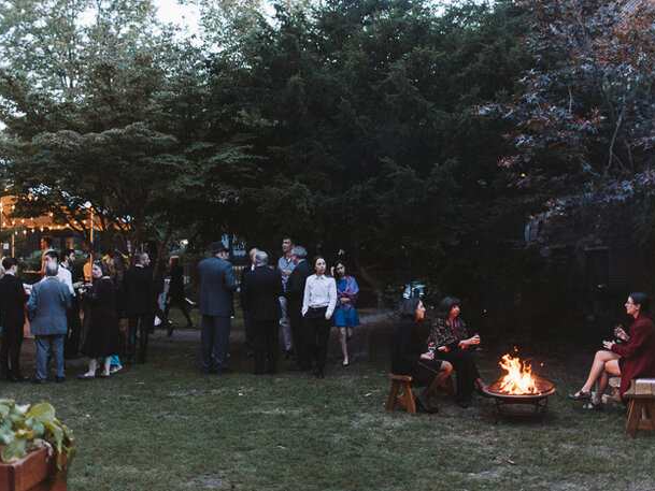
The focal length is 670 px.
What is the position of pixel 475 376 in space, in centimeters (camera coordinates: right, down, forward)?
(190, 168, 858)

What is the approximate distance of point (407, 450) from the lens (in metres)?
6.52

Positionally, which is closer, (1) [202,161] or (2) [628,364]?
(2) [628,364]

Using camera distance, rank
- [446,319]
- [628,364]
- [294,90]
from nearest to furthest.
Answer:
1. [628,364]
2. [446,319]
3. [294,90]

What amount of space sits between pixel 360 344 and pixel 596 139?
6.38 meters

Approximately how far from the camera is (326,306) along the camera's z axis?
1094 centimetres

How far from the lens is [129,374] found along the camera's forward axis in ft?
35.8

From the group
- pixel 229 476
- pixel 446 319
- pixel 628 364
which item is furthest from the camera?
pixel 446 319

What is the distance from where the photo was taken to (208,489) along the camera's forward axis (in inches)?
211

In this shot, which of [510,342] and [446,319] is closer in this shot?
[446,319]

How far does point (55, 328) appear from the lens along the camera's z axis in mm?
9891

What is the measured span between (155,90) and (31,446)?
11640 millimetres

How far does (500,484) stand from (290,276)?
252 inches

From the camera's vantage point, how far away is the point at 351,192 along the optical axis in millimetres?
12018

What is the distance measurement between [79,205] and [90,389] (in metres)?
5.87

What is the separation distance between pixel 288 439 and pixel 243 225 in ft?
26.5

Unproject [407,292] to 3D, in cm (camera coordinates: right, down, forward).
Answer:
(192, 115, 1615)

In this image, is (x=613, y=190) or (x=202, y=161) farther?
(x=202, y=161)

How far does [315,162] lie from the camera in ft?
40.7

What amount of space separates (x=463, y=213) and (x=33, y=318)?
283 inches

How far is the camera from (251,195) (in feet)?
41.2

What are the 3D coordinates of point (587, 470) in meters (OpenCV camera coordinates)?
(2.29, 1.97, 5.89)

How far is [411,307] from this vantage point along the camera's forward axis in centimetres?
833
